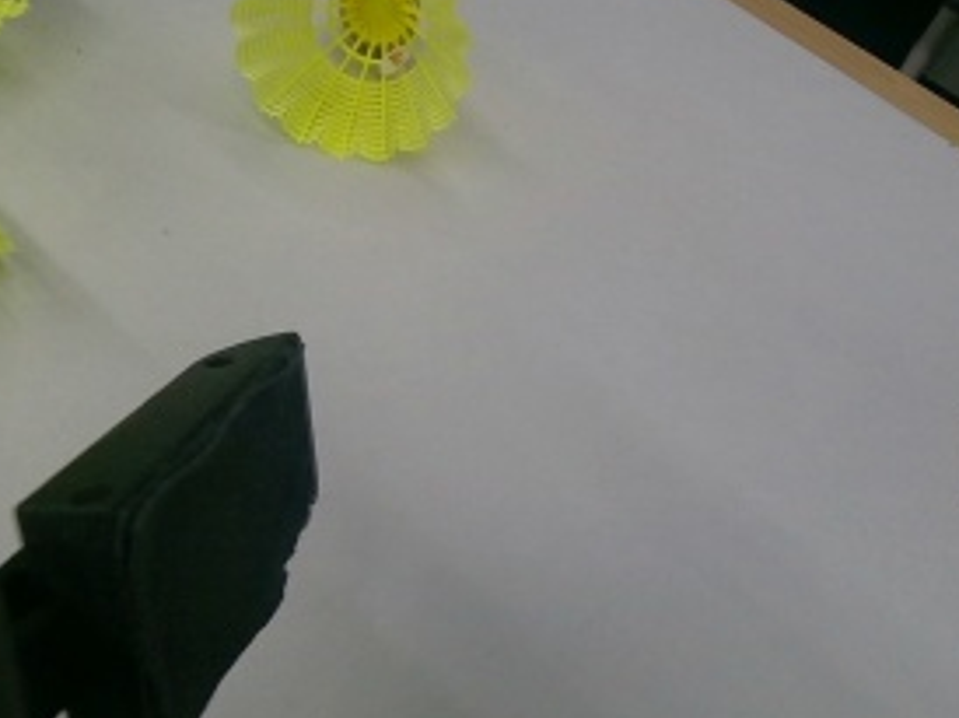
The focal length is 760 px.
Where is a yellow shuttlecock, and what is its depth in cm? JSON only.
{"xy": [355, 43], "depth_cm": 22.8}
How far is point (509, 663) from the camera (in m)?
0.145
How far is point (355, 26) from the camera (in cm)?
22.7
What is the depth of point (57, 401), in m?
0.152
